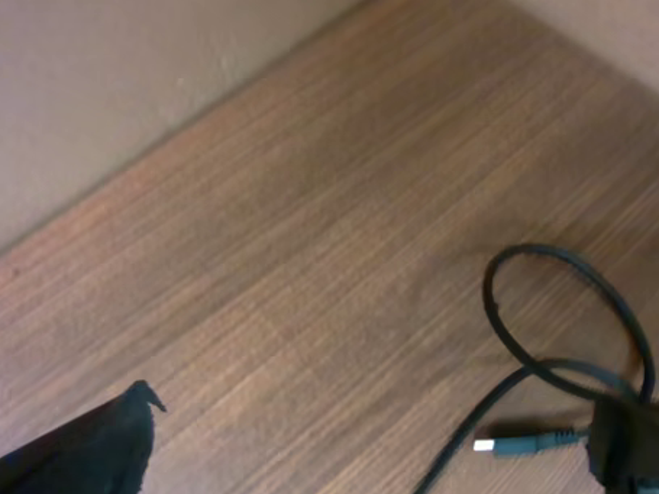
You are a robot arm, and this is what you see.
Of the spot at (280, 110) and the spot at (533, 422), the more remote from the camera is the spot at (280, 110).
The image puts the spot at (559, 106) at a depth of 326 millimetres.
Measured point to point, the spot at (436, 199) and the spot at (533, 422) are 147 millimetres apart.
